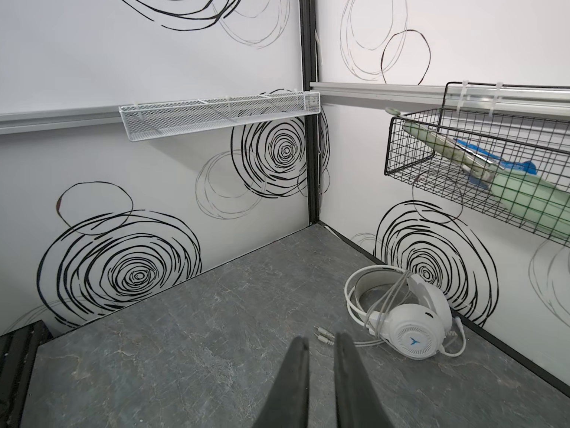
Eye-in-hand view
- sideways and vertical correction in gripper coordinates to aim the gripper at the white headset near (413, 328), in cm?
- It's 16cm to the right and 28cm down in the gripper's frame.
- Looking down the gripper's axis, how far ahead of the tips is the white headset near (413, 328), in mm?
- Still 229mm.
